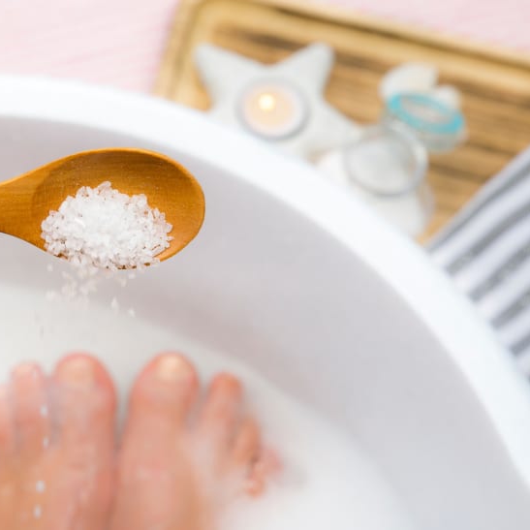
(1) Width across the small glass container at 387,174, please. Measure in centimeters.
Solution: approx. 6.1 cm
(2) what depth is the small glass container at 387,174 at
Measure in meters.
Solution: approx. 0.559 m
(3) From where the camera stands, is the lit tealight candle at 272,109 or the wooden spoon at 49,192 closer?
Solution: the wooden spoon
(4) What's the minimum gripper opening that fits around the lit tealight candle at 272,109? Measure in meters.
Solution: approx. 0.037 m
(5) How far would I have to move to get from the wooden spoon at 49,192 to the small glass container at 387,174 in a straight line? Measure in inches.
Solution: approx. 9.6 in
